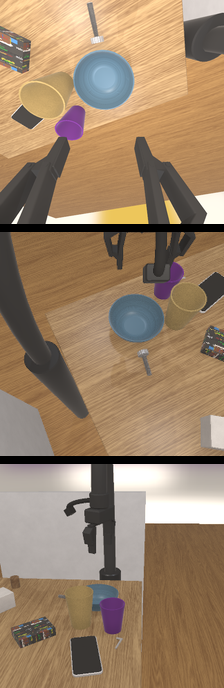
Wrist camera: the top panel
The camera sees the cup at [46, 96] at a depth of 10.8 in.
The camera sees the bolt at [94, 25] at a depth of 8.8 in.
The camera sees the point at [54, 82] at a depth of 8.4 in.
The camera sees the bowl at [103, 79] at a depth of 11.9 in.
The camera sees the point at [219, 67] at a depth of 47.1 in.
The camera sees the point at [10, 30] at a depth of 9.5 in.
